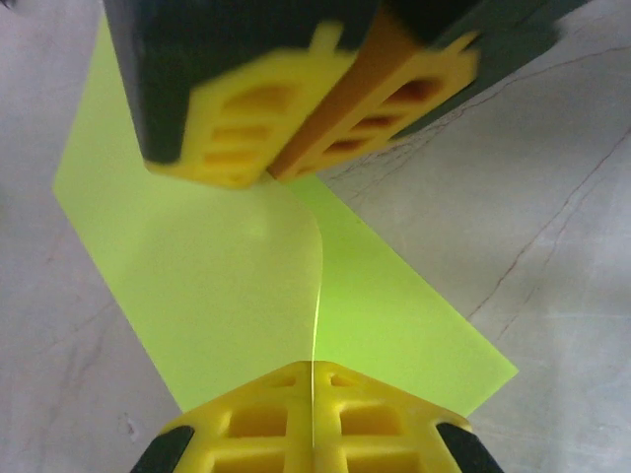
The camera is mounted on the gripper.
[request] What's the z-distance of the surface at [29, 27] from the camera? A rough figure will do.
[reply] It's roughly 22 centimeters from the lens.
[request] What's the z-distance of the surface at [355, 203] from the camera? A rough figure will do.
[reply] It's roughly 13 centimeters from the lens.
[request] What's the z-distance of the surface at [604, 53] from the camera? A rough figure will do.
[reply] It's roughly 11 centimeters from the lens.
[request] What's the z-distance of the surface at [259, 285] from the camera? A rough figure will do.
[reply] It's roughly 14 centimeters from the lens.
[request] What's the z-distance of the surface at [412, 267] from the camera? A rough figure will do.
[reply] It's roughly 12 centimeters from the lens.
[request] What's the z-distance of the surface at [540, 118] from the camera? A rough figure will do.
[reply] It's roughly 11 centimeters from the lens.
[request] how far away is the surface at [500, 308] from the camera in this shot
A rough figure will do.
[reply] Depth: 11 centimeters.
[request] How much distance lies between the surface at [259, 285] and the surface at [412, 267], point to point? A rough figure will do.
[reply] About 5 centimeters.
